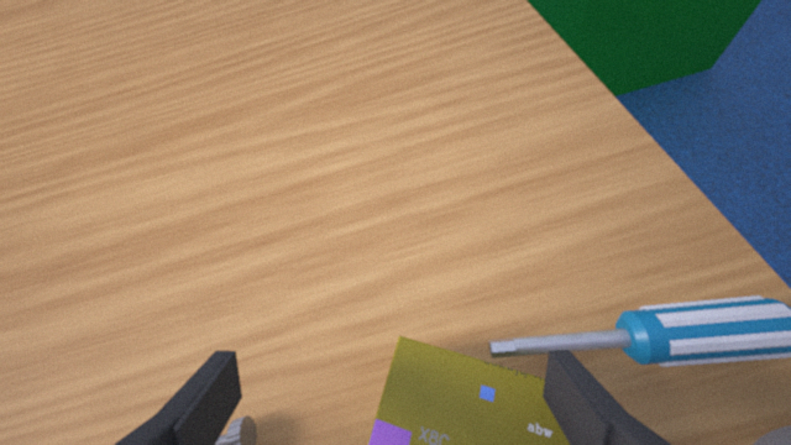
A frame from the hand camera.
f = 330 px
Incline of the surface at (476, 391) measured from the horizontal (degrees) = 0
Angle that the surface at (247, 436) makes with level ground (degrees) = 90
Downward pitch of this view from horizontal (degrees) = 59
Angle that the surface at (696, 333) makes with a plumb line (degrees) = 82
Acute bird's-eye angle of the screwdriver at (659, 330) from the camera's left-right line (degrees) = 3
